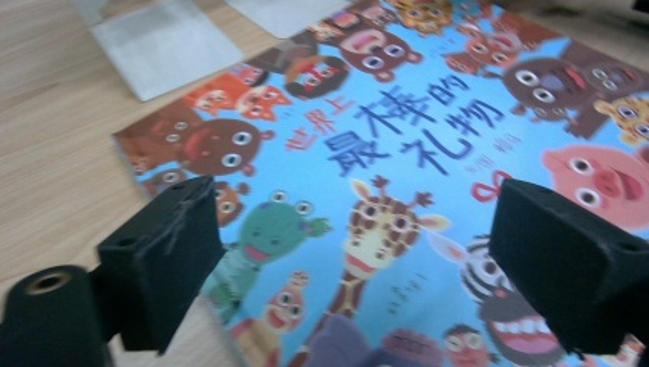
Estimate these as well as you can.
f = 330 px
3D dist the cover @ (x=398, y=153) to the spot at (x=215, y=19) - 22 centimeters
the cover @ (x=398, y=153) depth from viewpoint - 19 centimeters
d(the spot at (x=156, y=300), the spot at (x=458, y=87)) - 21 centimeters
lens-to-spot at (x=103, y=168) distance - 20 centimeters
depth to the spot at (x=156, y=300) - 7 centimeters
